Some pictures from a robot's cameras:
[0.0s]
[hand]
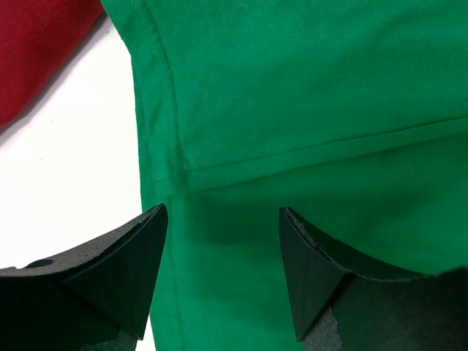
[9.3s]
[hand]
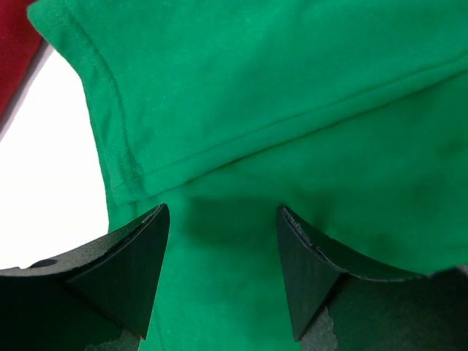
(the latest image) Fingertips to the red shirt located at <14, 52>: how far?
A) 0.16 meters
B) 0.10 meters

A

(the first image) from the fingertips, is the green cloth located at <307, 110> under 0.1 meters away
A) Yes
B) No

A

